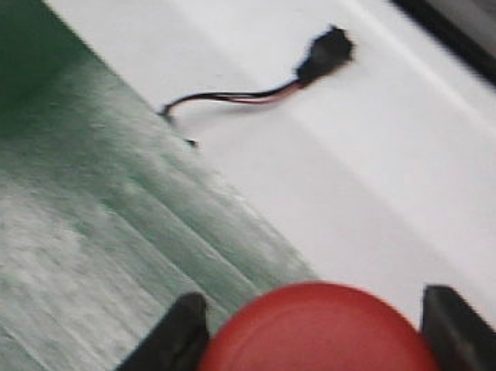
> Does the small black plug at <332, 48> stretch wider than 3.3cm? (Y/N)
N
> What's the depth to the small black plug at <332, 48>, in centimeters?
39.1cm
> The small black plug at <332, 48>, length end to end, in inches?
1.4in
